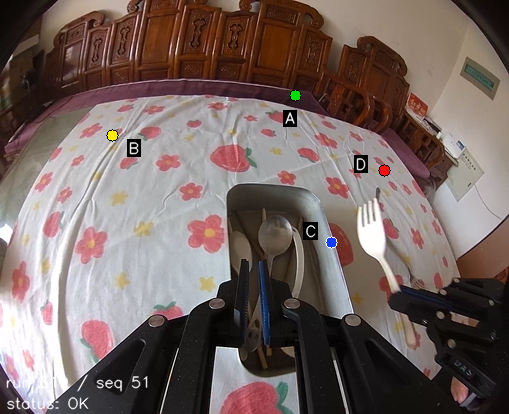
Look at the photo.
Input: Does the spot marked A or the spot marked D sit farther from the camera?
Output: the spot marked A
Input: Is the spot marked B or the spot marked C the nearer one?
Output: the spot marked C
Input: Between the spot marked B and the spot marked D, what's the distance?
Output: 71.4 cm
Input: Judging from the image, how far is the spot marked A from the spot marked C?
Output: 103.0 cm
